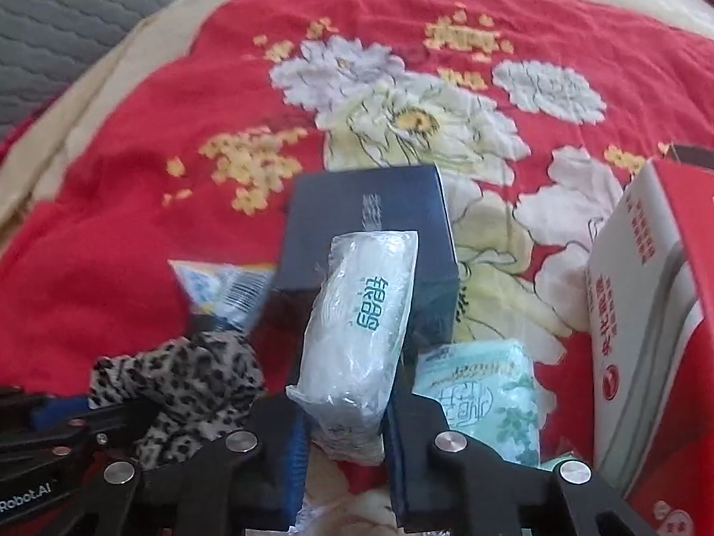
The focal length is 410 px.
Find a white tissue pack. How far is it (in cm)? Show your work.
Pixel: (359, 314)
Opposite edges: (305, 332), (400, 350)
Size in the image = sqrt((400 - 305)^2 + (350 - 332)^2) = 97 px
Real size ≈ 2.4 cm
Depth = focal length * real size / size in the image = 410 * 2.4 / 97 = 10.1 cm
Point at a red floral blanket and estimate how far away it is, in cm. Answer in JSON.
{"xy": [539, 100], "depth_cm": 30.7}
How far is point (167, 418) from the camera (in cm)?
14.8
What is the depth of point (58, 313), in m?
0.229
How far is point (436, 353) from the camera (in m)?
0.181
